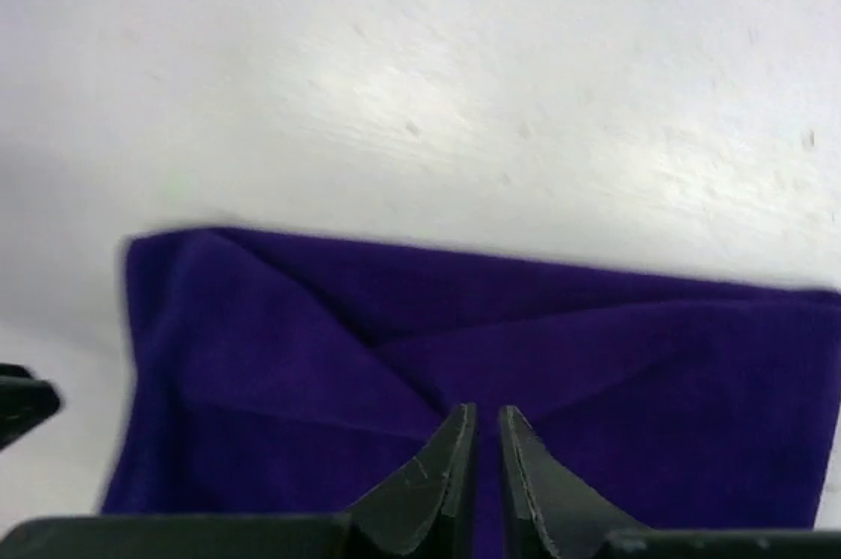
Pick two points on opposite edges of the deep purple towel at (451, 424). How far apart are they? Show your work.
Physical span ≈ 29.1 cm
Edges: (136, 391), (825, 464)
Span in the image = √((825 - 136)² + (464 - 391)²) = 693 px
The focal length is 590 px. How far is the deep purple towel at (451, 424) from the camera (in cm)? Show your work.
Distance = focal length × physical span / span in the image = 590 × 29.1 / 693 = 24.8 cm
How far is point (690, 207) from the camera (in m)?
0.21
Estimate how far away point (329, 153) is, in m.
0.24
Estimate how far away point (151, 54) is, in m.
0.24
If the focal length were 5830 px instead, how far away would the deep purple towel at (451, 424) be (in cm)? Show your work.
Distance = focal length × physical span / span in the image = 5830 × 29.1 / 693 = 244.8 cm
